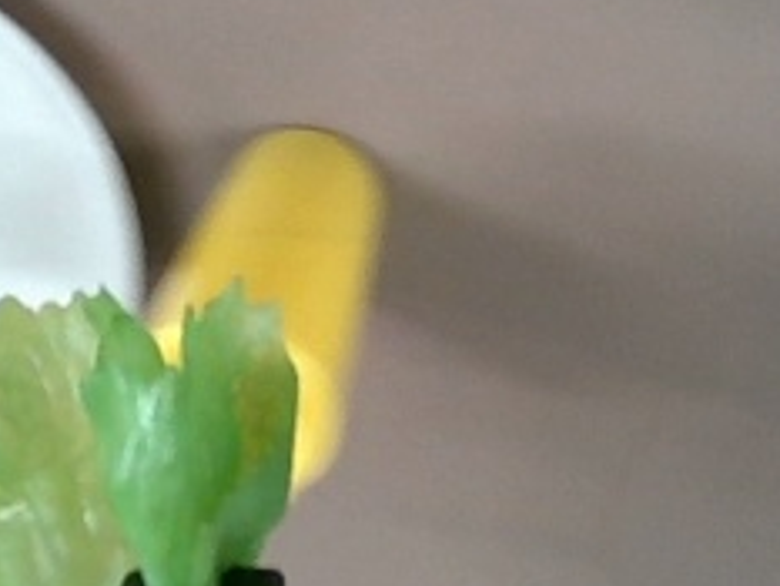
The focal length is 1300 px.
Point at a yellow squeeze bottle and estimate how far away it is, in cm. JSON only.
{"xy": [289, 226], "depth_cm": 33.7}
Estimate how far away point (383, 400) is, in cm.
43.7
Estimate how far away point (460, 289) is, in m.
0.416
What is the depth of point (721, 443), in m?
0.419
